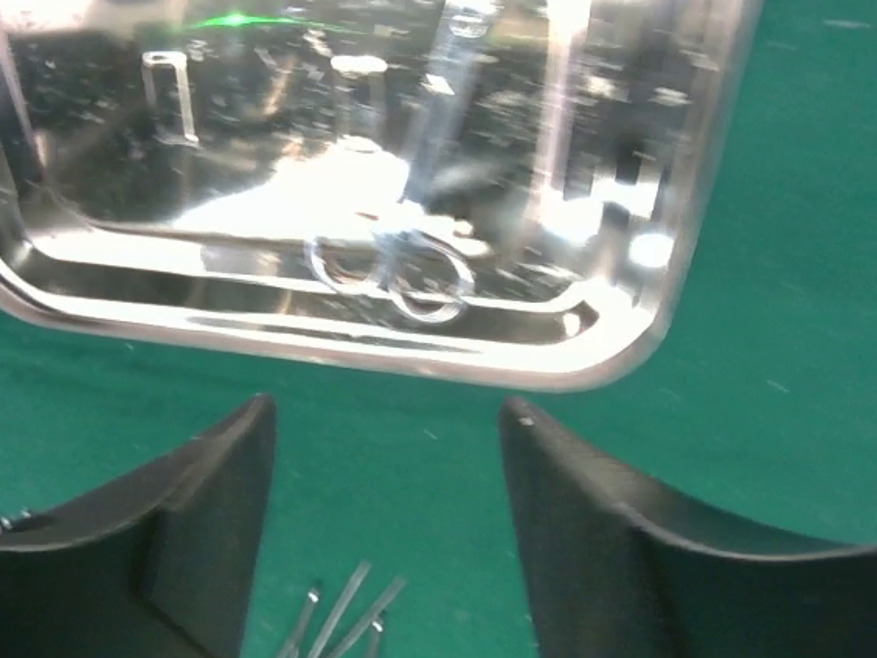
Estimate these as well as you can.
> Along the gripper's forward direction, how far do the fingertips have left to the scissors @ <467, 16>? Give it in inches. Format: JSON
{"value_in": 3.2}
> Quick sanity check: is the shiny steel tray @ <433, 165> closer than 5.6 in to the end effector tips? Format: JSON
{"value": true}
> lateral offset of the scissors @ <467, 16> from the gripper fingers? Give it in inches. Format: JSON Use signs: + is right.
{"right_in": 0.8}
